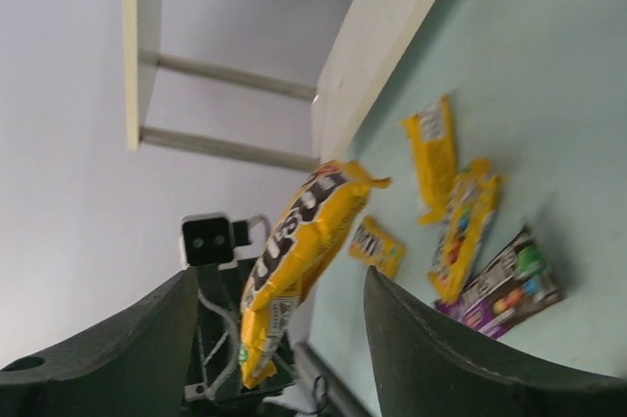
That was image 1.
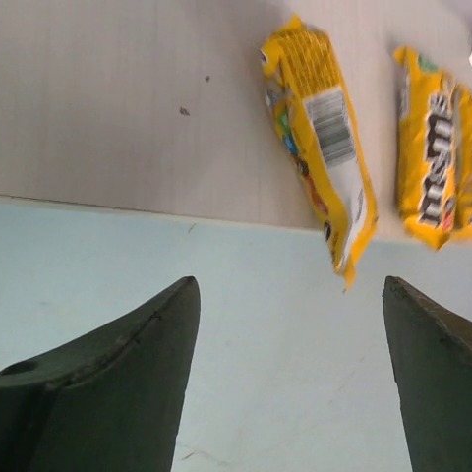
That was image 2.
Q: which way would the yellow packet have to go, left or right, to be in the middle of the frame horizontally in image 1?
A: left
